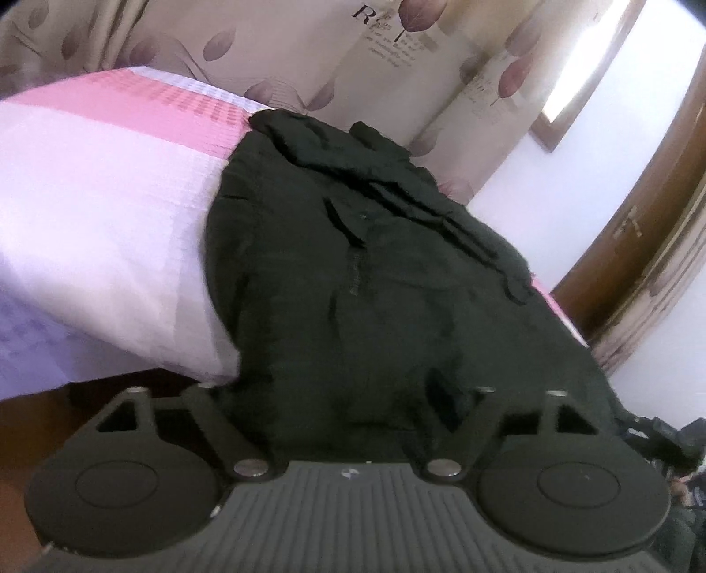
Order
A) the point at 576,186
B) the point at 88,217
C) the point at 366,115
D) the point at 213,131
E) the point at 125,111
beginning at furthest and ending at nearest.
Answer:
the point at 576,186 > the point at 366,115 > the point at 213,131 > the point at 125,111 > the point at 88,217

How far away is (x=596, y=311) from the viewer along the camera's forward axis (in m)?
1.246

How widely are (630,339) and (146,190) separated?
1.907 metres

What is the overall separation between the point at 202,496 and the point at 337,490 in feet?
0.083

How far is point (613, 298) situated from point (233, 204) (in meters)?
1.686

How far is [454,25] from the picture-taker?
0.495 metres

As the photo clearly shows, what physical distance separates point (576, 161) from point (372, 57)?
0.708 meters

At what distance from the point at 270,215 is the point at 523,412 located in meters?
0.180

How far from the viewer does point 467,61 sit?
570mm

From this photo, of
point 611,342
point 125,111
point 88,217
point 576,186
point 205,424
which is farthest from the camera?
point 611,342

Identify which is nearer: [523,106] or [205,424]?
[205,424]

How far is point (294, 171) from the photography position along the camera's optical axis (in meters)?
0.290

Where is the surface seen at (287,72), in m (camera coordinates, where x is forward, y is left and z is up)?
(0.560, 0.132, 0.456)

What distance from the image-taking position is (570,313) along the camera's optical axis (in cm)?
120.8

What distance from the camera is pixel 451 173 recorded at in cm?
75.7

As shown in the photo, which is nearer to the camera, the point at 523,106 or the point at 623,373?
the point at 523,106

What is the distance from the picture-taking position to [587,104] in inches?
26.02

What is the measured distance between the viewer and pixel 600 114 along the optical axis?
2.238ft

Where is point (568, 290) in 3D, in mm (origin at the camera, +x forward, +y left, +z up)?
(1122, -882, 10)

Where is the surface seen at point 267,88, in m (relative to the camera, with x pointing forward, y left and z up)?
(0.577, 0.175, 0.427)

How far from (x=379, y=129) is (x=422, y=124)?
10.2cm

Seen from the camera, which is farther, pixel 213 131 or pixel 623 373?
pixel 623 373

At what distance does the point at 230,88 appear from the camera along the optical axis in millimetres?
561
